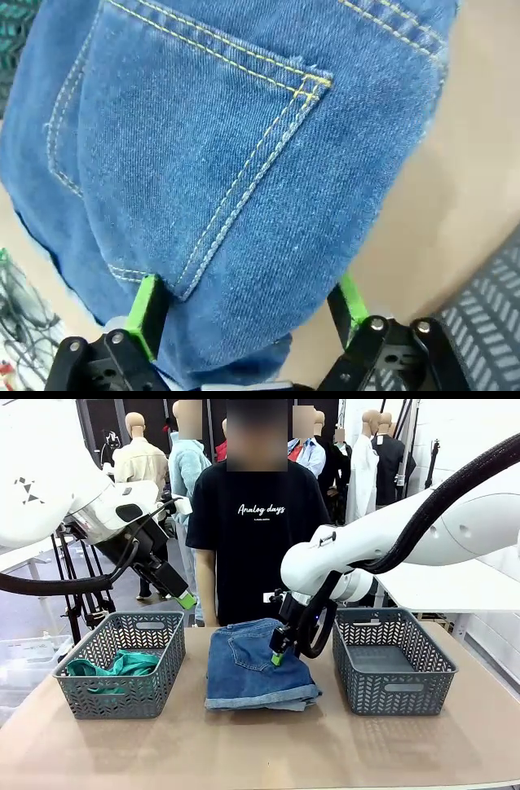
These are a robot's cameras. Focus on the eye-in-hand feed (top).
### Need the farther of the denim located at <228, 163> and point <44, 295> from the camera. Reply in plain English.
In terms of distance to the camera, between the denim located at <228, 163> and point <44, 295> the larger belongs to point <44, 295>.

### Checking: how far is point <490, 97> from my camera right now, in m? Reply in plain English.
Point <490, 97> appears at a camera distance of 0.158 meters.

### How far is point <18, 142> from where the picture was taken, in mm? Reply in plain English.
The range from the camera to point <18, 142> is 129 millimeters.

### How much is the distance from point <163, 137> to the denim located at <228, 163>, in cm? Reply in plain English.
The vector from point <163, 137> to the denim located at <228, 163> has a length of 2.9 centimeters.

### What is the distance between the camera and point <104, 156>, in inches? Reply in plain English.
Point <104, 156> appears at a camera distance of 4.3 inches.

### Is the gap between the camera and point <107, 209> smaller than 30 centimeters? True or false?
True

